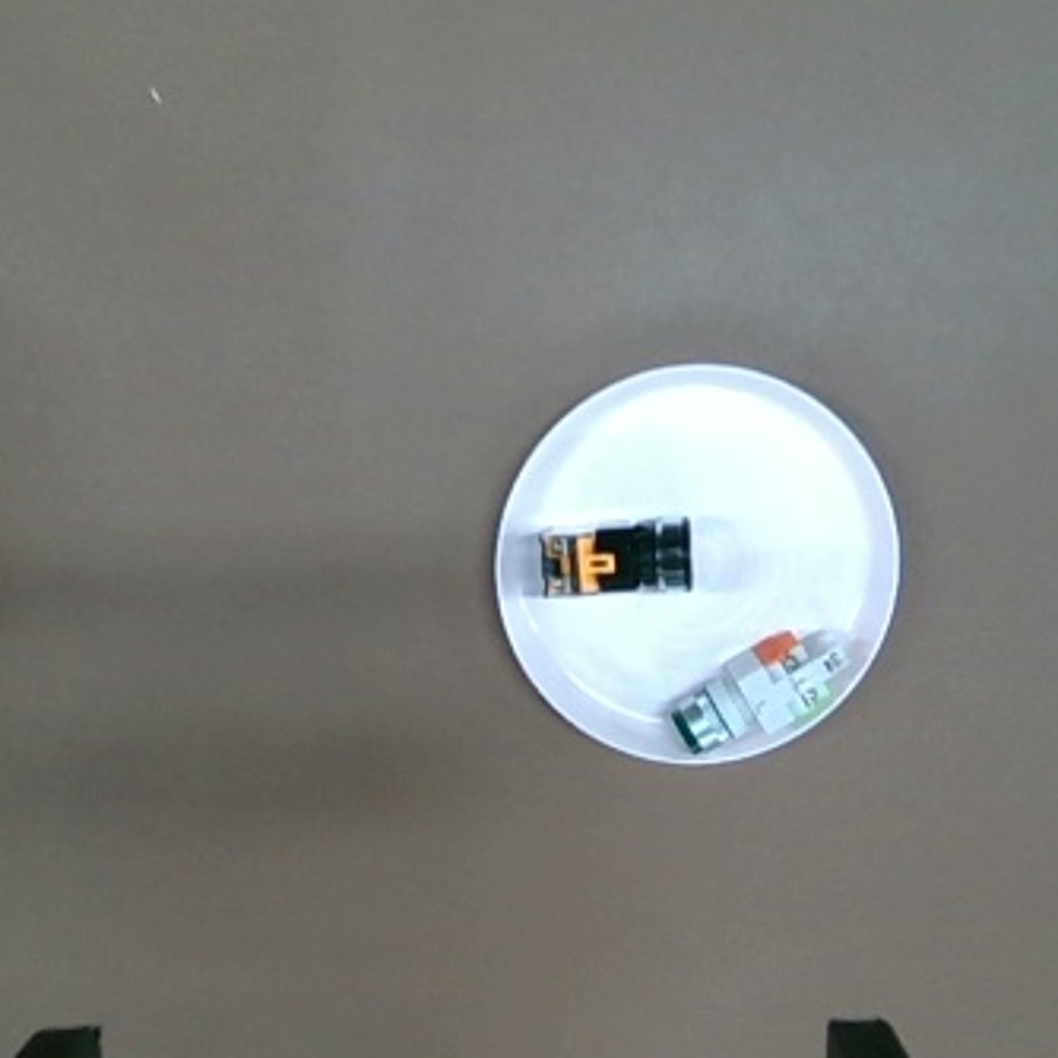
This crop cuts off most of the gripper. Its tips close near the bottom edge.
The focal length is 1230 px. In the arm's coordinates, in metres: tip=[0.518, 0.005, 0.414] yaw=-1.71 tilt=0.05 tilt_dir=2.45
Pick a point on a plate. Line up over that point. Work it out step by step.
Plate: at (717, 445)
Going straight down, the gripper lands at: (537, 586)
Error right in the image ~ 0.083 m
Error up in the image ~ 0.064 m
Image right, in the arm's axes = (cos(yaw), sin(yaw)) = (cos(-1.71), sin(-1.71)) = (-0.139, -0.990)
Image up, in the arm's axes = (-sin(yaw), cos(yaw)) = (0.990, -0.139)
Move = error right * image right + error up * image up = 0.083 * (-0.139, -0.990) + 0.064 * (0.990, -0.139) = (0.052, -0.091) m
Target = tip + move = (0.518, 0.005) + (0.052, -0.091) = (0.570, -0.086) m
Length of the move = sqrt(0.052**2 + (-0.091)**2) = 0.105 m
Lined up already (within 0.02 m)? 0.105 >= 0.02, so no
